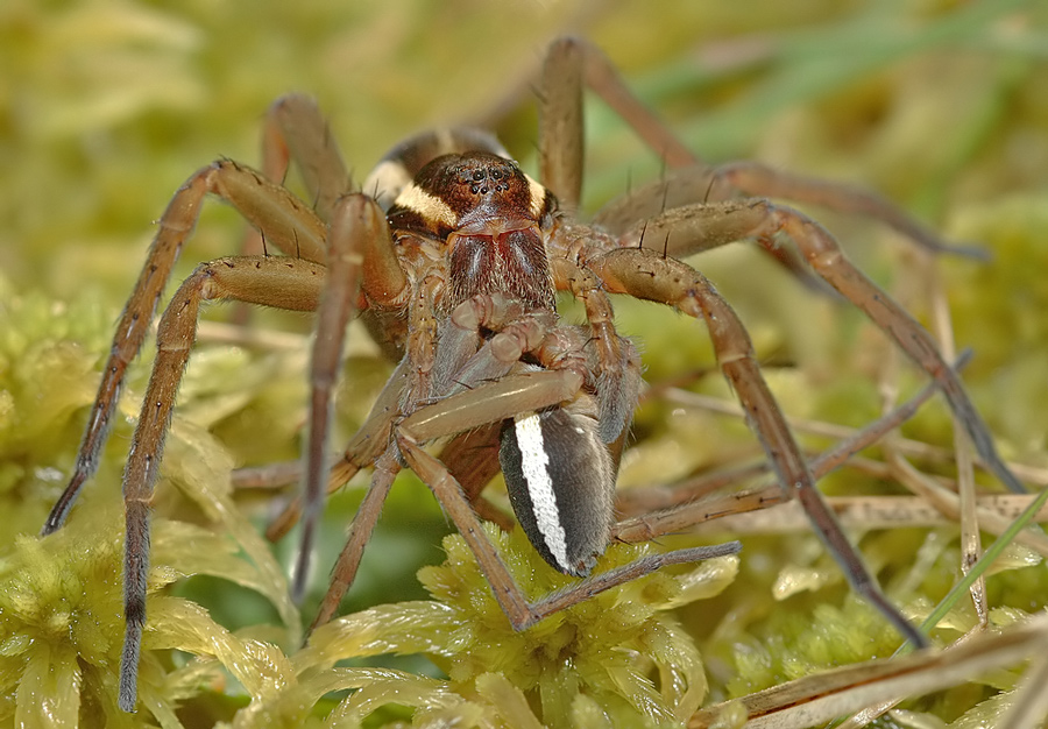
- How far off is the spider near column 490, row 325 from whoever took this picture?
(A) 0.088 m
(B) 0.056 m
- B
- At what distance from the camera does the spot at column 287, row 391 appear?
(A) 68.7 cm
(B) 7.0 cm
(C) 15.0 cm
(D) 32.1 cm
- B
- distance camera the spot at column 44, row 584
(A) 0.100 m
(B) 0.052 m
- B
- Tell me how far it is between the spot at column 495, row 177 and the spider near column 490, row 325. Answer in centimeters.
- 0.7 cm
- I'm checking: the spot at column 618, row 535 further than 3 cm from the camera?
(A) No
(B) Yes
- B
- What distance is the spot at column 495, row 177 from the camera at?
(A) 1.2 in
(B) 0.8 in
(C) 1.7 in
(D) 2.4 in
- D
